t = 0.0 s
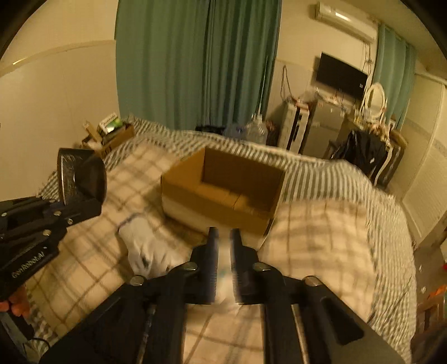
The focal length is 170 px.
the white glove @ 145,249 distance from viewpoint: 20.9 cm
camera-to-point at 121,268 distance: 21.7 cm
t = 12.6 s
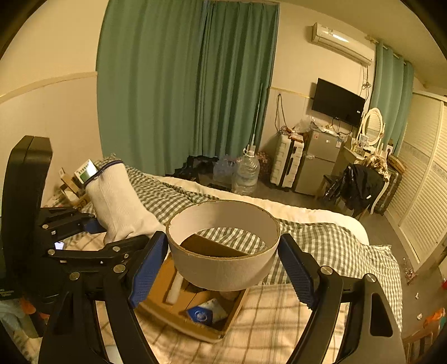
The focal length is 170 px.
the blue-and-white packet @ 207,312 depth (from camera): 28.2 cm
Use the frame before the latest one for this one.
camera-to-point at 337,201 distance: 37.1 cm
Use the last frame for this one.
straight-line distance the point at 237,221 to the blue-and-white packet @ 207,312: 25.8 cm
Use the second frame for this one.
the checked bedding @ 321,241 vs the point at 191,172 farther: the point at 191,172
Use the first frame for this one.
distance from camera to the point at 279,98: 198.5 cm
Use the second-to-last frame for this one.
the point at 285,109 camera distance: 178.3 cm
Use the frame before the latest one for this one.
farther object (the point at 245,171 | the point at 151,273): the point at 245,171
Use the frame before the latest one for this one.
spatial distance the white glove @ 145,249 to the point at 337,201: 43.2 cm
